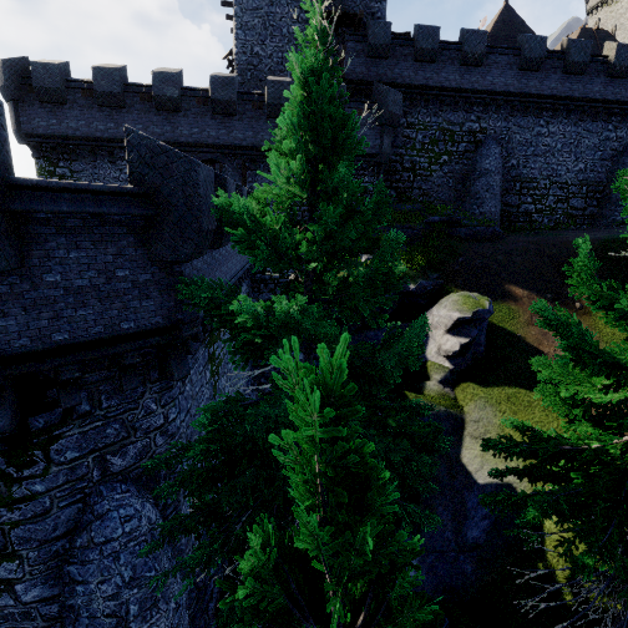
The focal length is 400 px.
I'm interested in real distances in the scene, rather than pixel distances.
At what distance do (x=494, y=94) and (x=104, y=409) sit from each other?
28871 millimetres

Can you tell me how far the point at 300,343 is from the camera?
325 inches

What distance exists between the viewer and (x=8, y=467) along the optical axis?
707 cm

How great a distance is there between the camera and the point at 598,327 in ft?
54.1

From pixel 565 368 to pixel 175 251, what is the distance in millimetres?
7837

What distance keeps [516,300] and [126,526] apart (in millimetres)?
16682

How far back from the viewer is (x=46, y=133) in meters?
22.8

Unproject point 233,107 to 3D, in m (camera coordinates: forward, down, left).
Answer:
(22.56, -11.31, 4.37)

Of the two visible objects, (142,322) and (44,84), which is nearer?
(142,322)

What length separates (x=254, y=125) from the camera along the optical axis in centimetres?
2316

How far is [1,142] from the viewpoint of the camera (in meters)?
5.76

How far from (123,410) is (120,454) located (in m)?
0.95

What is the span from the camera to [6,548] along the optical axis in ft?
24.3

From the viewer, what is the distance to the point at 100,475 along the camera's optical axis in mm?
8132

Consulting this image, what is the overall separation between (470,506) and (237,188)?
39.1ft

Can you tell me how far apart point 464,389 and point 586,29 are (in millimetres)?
46636

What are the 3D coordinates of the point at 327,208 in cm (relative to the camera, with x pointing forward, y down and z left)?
(627, -163, -22)

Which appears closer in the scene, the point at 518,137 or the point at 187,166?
the point at 187,166

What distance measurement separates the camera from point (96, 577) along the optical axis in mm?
7668

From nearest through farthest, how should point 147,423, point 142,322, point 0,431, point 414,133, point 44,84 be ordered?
point 0,431 → point 142,322 → point 147,423 → point 44,84 → point 414,133

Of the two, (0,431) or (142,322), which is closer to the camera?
(0,431)

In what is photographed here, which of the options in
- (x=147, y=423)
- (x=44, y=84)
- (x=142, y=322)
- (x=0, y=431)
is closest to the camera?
(x=0, y=431)

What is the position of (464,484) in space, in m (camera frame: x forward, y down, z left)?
(11.61, 5.12, -4.52)
